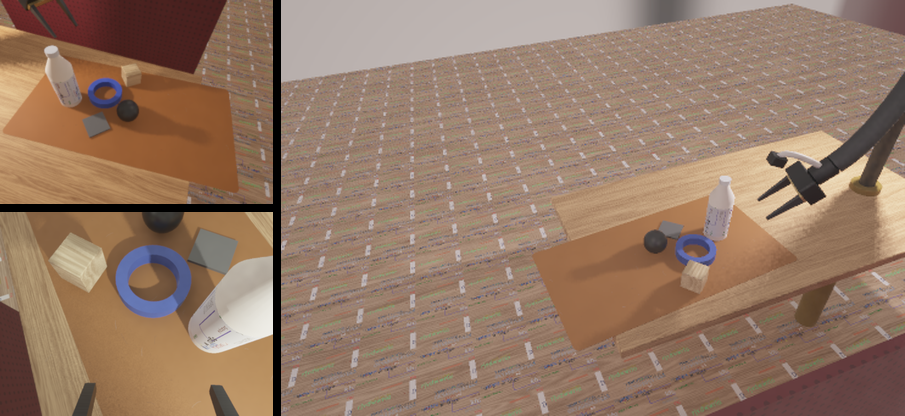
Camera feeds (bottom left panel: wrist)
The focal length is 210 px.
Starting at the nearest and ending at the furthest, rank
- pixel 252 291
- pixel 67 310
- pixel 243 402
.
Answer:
1. pixel 252 291
2. pixel 243 402
3. pixel 67 310

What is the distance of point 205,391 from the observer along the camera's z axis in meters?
0.281

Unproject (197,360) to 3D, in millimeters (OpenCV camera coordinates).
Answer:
(85, 66, 293)

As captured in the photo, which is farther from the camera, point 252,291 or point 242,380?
point 242,380

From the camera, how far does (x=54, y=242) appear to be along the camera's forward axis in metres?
0.356

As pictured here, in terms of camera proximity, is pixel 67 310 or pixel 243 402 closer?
pixel 243 402

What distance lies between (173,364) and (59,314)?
18.3 cm

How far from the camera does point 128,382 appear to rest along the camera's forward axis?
0.938 feet

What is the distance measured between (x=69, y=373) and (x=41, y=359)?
0.046m

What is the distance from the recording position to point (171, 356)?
0.295 m

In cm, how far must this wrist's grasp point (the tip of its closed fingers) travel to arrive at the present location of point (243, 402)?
20.9

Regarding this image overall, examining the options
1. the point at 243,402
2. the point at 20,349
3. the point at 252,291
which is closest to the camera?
the point at 252,291

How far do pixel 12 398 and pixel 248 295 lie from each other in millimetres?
722

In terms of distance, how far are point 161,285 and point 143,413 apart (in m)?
0.185

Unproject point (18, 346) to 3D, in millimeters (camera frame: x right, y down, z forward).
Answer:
(-444, 122, 795)

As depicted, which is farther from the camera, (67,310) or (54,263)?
(67,310)

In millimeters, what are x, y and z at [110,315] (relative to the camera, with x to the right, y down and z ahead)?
(-39, 2, 315)

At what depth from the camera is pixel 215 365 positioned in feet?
0.952

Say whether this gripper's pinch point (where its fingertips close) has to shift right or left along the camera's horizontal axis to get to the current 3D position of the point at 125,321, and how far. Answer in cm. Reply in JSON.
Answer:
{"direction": "left", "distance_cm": 2.6}

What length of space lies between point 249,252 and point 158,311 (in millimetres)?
188

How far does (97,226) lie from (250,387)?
342 mm

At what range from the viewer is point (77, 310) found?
1.045 ft

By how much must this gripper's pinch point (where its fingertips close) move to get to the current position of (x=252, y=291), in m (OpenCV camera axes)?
(0.075, -0.061, 0.026)

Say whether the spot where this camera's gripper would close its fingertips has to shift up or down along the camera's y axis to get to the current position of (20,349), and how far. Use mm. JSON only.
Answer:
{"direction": "down", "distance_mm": 89}

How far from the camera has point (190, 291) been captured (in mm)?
324

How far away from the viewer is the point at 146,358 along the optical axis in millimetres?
295

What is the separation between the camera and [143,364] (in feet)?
0.960
